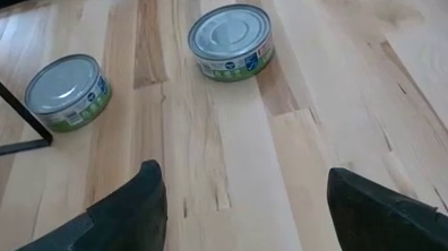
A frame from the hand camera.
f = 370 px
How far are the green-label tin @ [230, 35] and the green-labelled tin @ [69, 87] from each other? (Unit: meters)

Looks like 0.174m.

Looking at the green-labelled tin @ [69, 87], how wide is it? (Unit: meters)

Roughly 0.082m.

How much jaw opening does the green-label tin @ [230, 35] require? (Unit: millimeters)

78mm or so.

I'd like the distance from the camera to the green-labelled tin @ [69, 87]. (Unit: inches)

I'd estimate 15.0in.

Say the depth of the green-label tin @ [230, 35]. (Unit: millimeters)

About 368mm from the camera.

